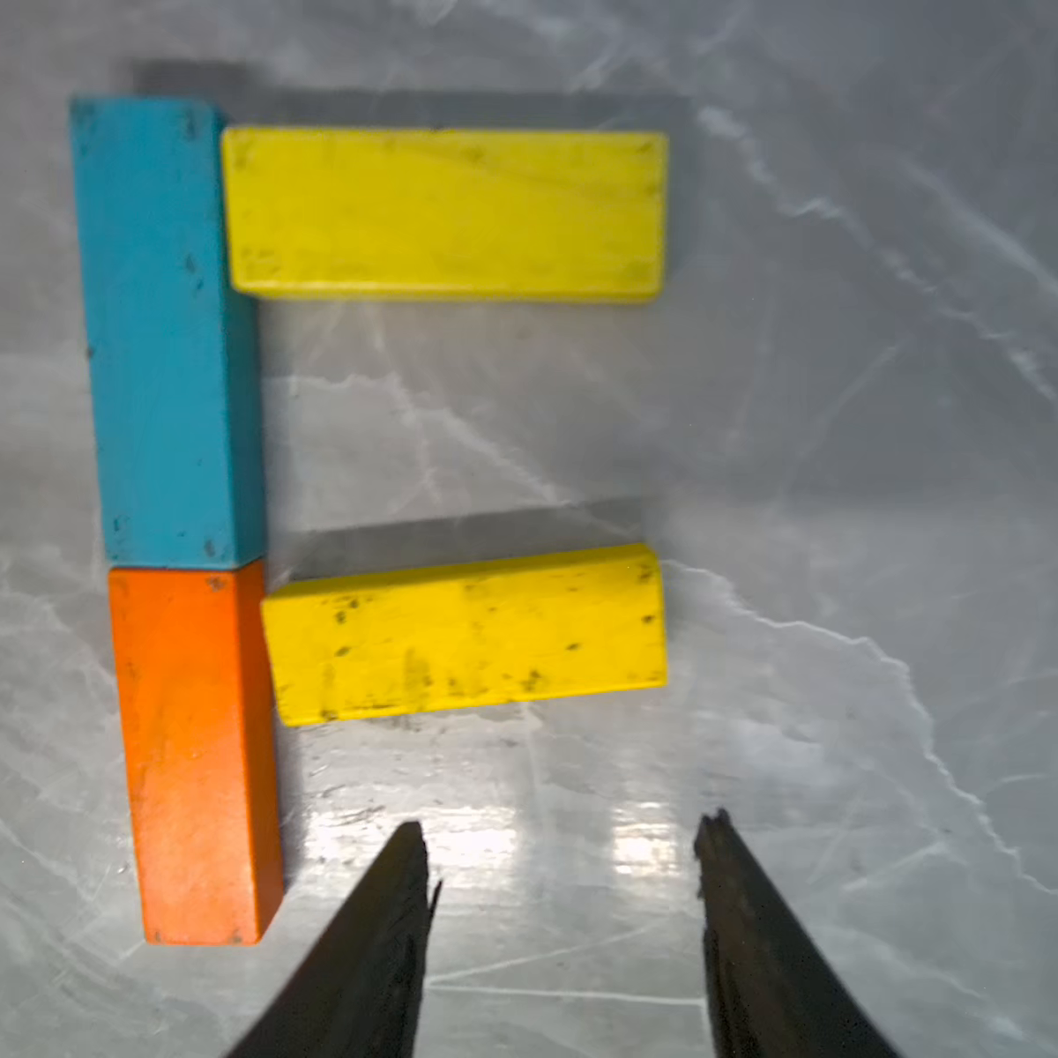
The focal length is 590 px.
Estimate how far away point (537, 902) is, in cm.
16.4
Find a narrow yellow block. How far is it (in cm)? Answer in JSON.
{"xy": [481, 633], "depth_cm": 13.7}
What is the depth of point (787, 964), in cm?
6.6
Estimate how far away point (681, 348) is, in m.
0.141
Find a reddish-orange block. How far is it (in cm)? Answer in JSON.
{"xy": [193, 674], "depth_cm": 13.8}
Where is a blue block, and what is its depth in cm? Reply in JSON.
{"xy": [169, 324], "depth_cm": 12.5}
